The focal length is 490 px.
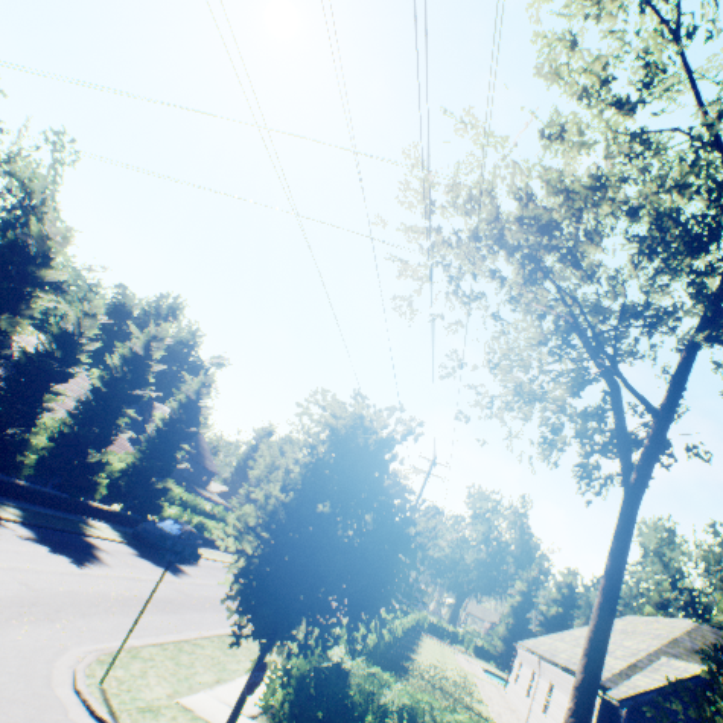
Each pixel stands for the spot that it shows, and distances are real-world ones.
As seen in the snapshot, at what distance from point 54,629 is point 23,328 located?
14.8 meters

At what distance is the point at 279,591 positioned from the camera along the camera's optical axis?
24.5 ft

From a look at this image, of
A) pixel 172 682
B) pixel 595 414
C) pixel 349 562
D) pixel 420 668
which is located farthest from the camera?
pixel 420 668

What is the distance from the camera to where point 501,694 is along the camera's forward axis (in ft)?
105

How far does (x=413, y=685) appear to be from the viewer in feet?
67.3

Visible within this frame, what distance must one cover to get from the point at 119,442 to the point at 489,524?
56350 millimetres

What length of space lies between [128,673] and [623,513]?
1238 centimetres

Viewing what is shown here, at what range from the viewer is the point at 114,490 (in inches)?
1207

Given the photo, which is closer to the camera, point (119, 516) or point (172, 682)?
point (172, 682)

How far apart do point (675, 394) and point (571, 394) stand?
172 inches

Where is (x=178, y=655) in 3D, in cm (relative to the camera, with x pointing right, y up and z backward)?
(-423, -693, -1158)

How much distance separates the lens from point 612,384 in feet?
51.1

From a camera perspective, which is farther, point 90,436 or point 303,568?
point 90,436

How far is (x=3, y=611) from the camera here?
10.0m

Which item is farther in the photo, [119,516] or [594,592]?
[594,592]

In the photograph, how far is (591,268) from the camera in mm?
19027

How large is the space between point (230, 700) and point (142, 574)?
34.2 feet

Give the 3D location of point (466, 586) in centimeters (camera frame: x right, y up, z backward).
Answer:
(1591, -3378, -7061)

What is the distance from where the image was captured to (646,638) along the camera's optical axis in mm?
21592

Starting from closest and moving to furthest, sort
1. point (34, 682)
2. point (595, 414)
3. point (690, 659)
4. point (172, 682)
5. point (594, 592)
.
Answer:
point (34, 682), point (172, 682), point (595, 414), point (690, 659), point (594, 592)

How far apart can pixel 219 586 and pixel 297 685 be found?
625 inches

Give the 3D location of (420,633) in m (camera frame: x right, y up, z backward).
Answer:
(6.71, -30.10, -52.29)

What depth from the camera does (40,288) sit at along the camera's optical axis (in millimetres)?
20719
